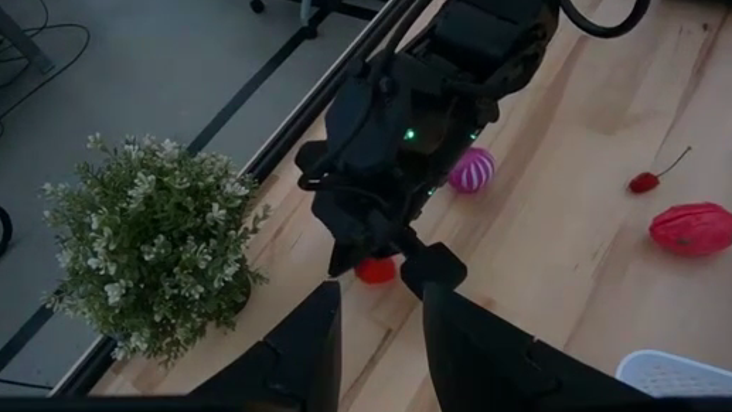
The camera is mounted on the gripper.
The axial distance from the jaws to the ball at (473, 172) is 0.379 m.
The horizontal offset in the image from the tool tip to the ball at (473, 172) is 0.129 m right.
